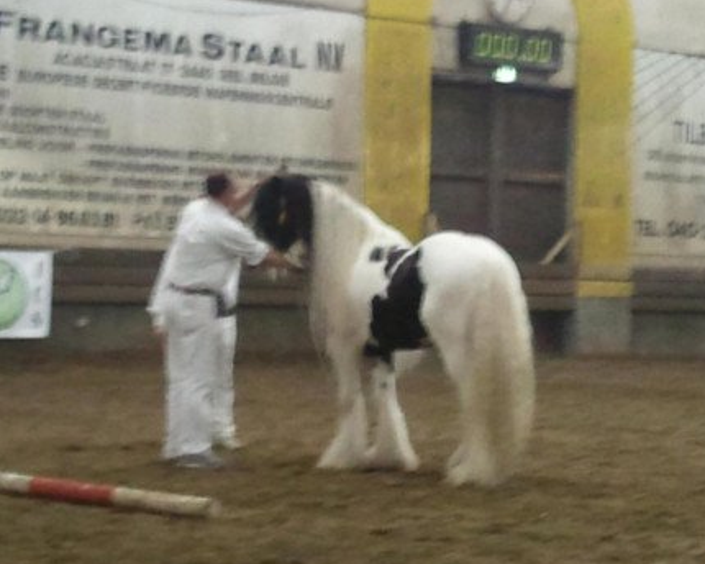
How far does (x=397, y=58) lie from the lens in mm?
21244

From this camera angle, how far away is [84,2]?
61.4 feet

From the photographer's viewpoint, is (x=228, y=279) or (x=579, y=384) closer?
(x=228, y=279)

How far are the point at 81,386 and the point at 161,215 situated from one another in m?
3.58

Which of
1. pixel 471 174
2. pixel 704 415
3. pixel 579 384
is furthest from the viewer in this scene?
pixel 471 174

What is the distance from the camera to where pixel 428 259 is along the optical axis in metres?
9.80

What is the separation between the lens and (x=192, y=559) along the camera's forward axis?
7123 mm

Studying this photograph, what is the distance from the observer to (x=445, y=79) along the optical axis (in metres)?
21.9

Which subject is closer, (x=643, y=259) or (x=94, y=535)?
(x=94, y=535)

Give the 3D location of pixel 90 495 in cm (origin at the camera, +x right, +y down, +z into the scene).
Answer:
(-118, 97, 817)

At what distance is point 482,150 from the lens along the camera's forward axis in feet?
73.5

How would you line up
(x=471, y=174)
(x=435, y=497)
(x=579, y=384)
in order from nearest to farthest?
(x=435, y=497)
(x=579, y=384)
(x=471, y=174)

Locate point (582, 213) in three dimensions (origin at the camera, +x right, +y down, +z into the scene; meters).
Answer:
(2.93, -0.87, 23.01)

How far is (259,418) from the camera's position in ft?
44.7

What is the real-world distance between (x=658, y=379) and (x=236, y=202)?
31.1ft

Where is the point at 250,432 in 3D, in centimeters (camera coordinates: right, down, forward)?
(-72, 105, 1261)

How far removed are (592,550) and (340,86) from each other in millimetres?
13682

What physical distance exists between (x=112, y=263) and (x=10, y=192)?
1335 millimetres

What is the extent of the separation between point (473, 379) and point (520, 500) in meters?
0.73

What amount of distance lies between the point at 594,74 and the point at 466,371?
562 inches

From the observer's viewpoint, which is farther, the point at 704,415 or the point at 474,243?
the point at 704,415

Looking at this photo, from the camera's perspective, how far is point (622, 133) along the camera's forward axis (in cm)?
2338

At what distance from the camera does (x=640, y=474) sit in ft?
34.0
